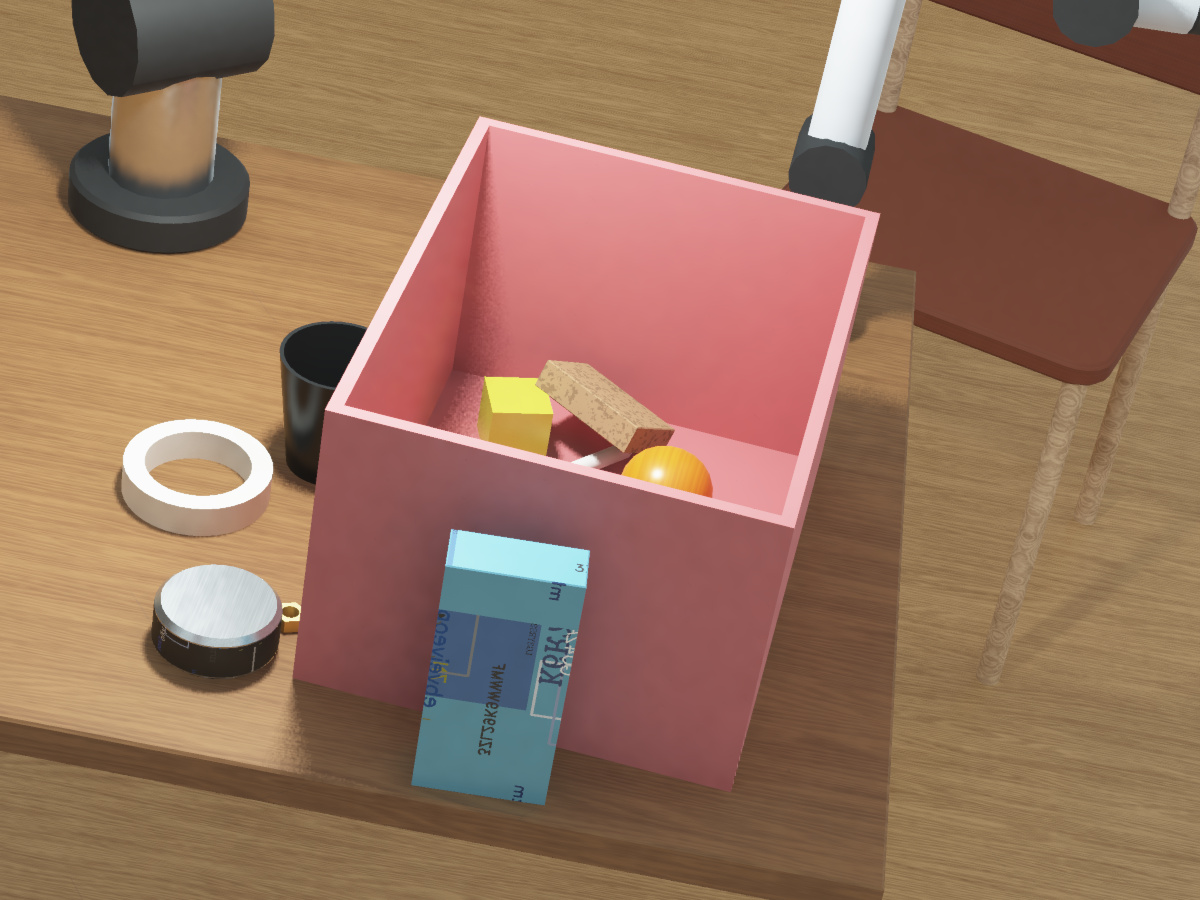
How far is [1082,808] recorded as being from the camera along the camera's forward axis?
335.9 centimetres

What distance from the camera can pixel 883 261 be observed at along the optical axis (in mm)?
3357

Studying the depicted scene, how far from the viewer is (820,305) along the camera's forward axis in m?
2.199

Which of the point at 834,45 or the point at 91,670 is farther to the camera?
the point at 834,45

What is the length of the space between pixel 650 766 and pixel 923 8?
314.5cm

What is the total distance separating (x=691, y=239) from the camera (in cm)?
219.1

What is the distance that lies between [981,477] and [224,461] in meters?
1.859

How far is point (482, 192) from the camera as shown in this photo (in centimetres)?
220.6

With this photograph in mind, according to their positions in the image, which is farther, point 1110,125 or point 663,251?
point 1110,125

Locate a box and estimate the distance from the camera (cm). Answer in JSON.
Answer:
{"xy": [500, 666], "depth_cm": 185.6}

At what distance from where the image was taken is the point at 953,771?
337.7cm

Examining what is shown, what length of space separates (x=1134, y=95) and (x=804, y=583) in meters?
2.806

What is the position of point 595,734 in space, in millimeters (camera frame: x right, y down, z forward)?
(-3, 186, 1957)

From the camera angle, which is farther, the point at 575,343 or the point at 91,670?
the point at 575,343

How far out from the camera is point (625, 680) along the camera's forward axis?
1.926 metres

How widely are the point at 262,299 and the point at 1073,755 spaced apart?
1.435 metres

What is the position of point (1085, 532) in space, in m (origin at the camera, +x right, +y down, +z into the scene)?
(0.616, 0.105, 3.792)

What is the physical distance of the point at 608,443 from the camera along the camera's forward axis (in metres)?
2.252
